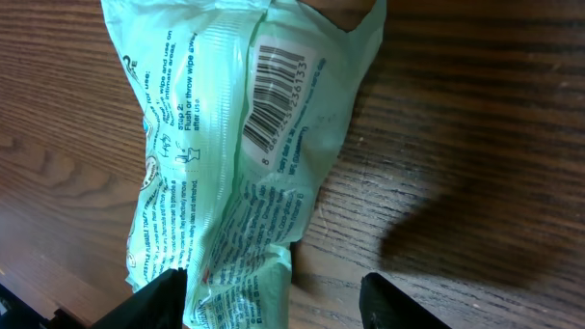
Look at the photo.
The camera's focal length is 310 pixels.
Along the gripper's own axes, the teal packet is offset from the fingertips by 0.7 centimeters left, 6.2 centimeters up and 0.8 centimeters forward.
